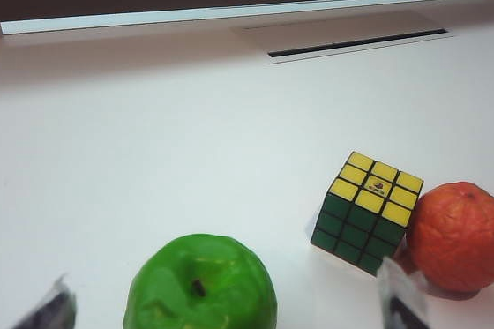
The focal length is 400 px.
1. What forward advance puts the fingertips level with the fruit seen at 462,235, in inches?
5.3
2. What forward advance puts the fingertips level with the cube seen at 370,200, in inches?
6.3
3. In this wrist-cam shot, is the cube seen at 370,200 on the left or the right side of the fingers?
right
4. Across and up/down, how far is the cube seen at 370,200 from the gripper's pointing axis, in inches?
3.2 to the right / 3.4 down
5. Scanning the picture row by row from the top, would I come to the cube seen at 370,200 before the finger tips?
yes
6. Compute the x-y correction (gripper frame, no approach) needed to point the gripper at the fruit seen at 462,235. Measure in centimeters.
13.5 to the right / 9.5 down
